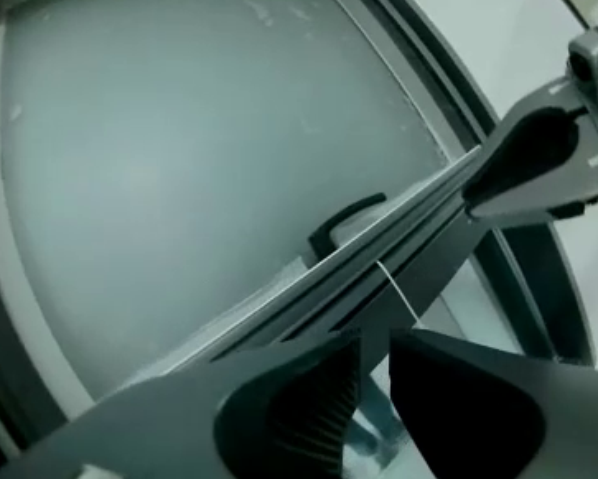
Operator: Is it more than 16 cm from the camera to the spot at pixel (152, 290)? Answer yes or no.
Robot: Yes
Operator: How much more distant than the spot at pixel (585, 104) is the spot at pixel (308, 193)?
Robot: The extra depth of the spot at pixel (308, 193) over the spot at pixel (585, 104) is 29 cm.
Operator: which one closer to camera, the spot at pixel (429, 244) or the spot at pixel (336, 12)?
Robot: For the spot at pixel (429, 244) versus the spot at pixel (336, 12), closer to the camera is the spot at pixel (429, 244).
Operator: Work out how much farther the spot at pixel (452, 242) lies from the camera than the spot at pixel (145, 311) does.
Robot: The difference in camera distance, the spot at pixel (452, 242) minus the spot at pixel (145, 311), is 5 cm.
